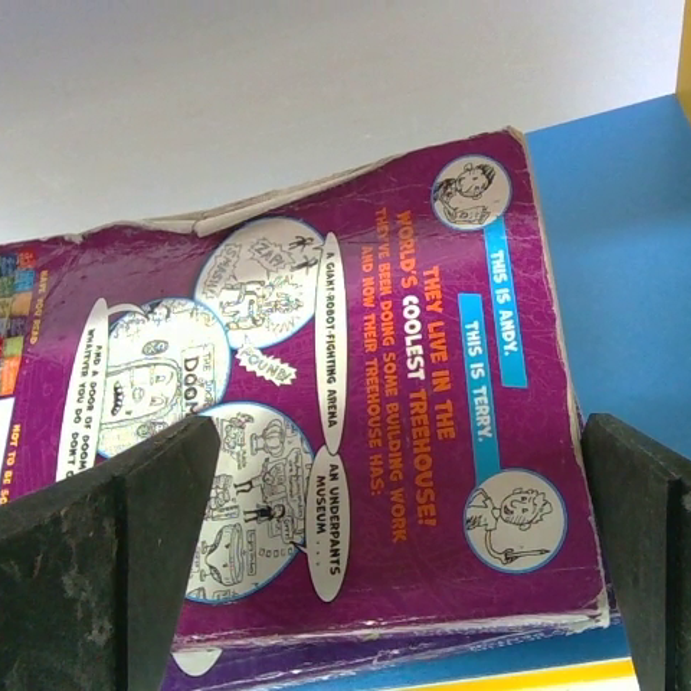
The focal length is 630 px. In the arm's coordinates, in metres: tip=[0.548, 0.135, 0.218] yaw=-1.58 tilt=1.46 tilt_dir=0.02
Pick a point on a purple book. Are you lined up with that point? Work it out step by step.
Purple book: pixel (327, 315)
Spot straight below the gripper: (400, 433)
Error right in the picture ≈ -0.019 m
Error up in the picture ≈ 0.036 m
Picture right, in the arm's axes = (cos(yaw), sin(yaw)) = (cos(-1.58), sin(-1.58)) = (-0.009, -1.000)
Picture up, in the arm's axes = (-sin(yaw), cos(yaw)) = (1.000, -0.009)
Move = error right × picture right + error up × picture up = -0.019 × (-0.009, -1.000) + 0.036 × (1.000, -0.009) = (0.036, 0.019) m
New position = tip + move = (0.548, 0.135) + (0.036, 0.019) = (0.584, 0.154) m
Distance to move = √(0.036² + 0.019²) = 0.041 m
Lined up (within 0.02 m)? 0.041 ≥ 0.02, so no
